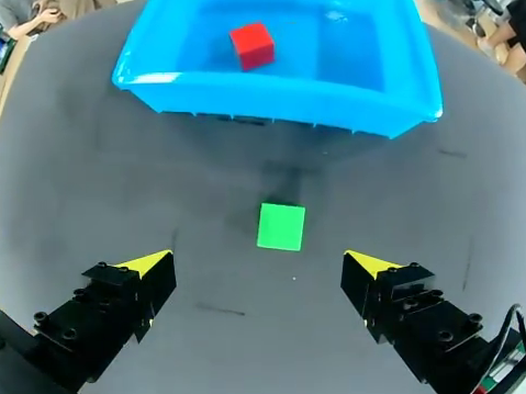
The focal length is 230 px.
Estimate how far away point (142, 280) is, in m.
0.068
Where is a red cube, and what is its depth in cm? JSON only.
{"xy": [252, 45], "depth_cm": 16.7}
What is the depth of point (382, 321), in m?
0.065
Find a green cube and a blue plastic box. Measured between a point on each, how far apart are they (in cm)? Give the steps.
Green cube: pixel (281, 224), depth ≈ 15.1 cm
Blue plastic box: pixel (279, 105), depth ≈ 15.6 cm
Difference across the image ≈ 8.0 cm
Depth difference = 15.6 - 15.1 = 0.5 cm
Distance = sqrt(difference across the image^2 + depth difference^2) = sqrt(8.0^2 + 0.5^2) = 8.0 cm
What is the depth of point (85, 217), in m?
0.184
